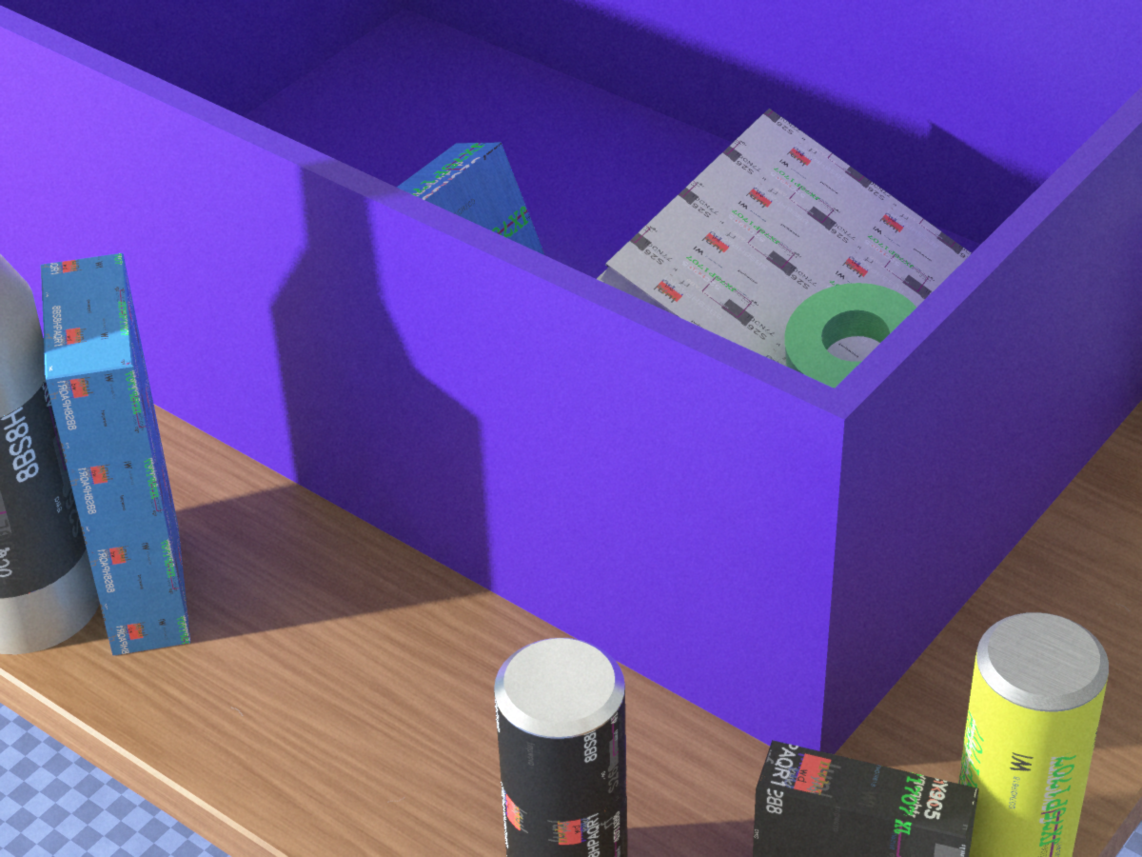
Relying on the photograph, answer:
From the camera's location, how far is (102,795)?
2194 mm

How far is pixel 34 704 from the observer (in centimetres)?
109.7

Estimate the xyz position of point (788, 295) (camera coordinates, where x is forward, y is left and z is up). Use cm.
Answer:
(112.4, -10.8, 6.6)

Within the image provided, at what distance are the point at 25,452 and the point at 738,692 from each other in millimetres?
347

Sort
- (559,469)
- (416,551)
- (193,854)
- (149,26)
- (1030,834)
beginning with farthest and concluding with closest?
(193,854), (149,26), (416,551), (559,469), (1030,834)

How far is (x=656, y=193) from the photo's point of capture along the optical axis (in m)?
1.372

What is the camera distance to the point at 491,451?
1.064 meters

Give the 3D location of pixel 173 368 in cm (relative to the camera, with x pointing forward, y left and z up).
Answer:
(121.0, 21.3, 3.2)

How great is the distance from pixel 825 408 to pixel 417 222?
0.214m

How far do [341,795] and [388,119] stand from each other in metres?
0.541

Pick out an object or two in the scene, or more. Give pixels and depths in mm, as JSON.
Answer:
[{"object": "can", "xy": [1032, 733], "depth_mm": 909}]

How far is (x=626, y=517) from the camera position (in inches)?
40.36

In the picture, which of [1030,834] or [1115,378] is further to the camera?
[1115,378]

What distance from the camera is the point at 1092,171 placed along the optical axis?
1.014 m

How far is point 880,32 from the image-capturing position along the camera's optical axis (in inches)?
50.60

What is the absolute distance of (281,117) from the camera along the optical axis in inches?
56.83

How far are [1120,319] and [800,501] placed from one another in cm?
28.0

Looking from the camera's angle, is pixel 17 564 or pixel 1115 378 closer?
pixel 17 564
